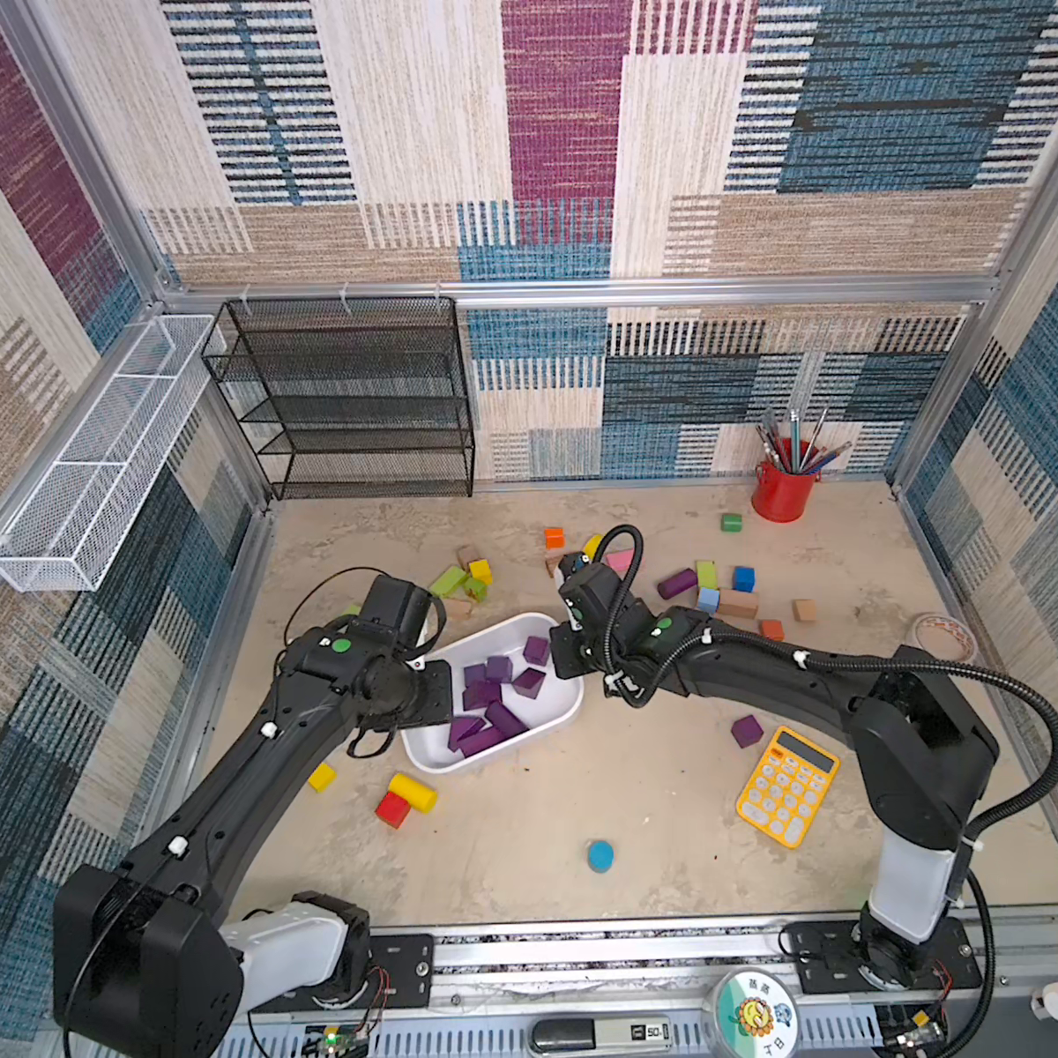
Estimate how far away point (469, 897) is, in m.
0.804
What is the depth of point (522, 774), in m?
0.894
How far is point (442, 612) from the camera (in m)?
0.682
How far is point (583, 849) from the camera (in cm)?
83.1
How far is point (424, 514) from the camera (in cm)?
119.6
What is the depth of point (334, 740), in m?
0.534
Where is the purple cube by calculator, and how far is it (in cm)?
(747, 734), 90.7 cm
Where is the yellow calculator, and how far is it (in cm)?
(785, 794), 86.2 cm
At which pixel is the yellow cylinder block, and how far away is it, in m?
(425, 799), 0.855 m
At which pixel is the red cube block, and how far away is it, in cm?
(393, 809), 85.9 cm
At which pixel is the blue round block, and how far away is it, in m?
(601, 855), 0.813 m
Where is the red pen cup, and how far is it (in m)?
(781, 497), 1.168 m
